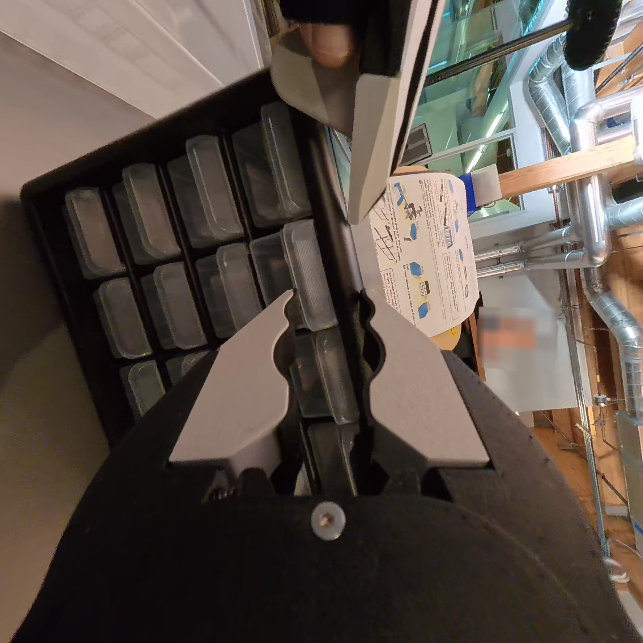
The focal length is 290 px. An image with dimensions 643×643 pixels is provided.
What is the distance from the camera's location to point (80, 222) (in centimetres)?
19.1

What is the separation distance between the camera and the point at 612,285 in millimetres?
3291

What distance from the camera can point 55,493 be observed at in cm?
19.5

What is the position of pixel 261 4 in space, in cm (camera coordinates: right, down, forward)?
(-56.6, -302.9, 278.9)

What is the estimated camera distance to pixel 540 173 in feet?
7.598

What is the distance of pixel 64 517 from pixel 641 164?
3.280 metres

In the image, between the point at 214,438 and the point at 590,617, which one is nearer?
the point at 590,617

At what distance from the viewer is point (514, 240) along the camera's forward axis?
13.071 ft

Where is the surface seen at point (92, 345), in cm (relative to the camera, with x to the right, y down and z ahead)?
(-16.2, 1.7, 21.3)

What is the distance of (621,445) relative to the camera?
2.888 m

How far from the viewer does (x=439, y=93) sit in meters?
4.237

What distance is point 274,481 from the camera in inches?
6.95

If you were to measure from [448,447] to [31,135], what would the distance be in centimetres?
33.0

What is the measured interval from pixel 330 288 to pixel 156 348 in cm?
13.7

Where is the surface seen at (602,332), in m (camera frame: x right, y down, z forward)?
(3.729, 0.143, 3.721)

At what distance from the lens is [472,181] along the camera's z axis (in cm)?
155.1

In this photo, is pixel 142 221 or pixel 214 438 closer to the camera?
pixel 214 438

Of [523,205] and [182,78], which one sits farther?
[523,205]

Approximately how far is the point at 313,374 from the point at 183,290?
9.7 centimetres

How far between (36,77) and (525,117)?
463.3cm

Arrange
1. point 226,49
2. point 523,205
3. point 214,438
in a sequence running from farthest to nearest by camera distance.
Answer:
point 523,205
point 226,49
point 214,438

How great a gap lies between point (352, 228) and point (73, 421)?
0.763ft

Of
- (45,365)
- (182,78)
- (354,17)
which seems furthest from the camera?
(182,78)
